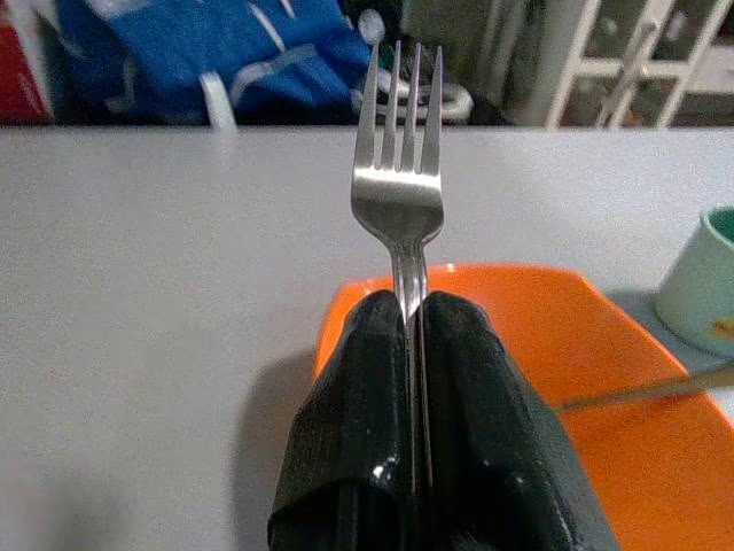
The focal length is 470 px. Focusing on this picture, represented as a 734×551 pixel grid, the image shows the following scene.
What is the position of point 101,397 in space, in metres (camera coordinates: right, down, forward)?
(-0.147, 0.066, 0.253)

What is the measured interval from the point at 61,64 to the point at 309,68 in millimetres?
296

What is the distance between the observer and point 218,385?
267 mm

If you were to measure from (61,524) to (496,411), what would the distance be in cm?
22.8

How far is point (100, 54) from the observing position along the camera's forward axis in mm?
521

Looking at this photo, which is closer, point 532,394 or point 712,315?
point 532,394

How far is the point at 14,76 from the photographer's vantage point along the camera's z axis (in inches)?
19.75

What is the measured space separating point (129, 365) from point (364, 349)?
0.25 meters

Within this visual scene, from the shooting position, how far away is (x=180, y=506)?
21.4 cm

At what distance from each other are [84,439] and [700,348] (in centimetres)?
39.5

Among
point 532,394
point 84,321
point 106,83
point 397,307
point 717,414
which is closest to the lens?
point 532,394

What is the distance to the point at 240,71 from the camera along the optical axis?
1.756 ft

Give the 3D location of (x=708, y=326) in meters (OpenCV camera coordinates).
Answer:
(0.234, 0.035, 0.323)

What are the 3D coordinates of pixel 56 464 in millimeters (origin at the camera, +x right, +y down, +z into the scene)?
(-151, 91, 224)

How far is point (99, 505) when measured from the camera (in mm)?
211

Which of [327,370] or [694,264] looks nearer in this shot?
[327,370]

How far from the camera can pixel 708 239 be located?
1.025 ft

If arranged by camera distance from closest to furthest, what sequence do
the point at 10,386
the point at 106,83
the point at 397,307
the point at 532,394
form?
1. the point at 532,394
2. the point at 397,307
3. the point at 10,386
4. the point at 106,83

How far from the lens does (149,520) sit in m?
0.21

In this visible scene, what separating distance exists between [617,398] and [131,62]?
1.844 ft

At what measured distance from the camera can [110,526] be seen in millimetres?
205

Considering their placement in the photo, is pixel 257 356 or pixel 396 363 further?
pixel 257 356

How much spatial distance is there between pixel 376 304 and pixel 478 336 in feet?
0.08
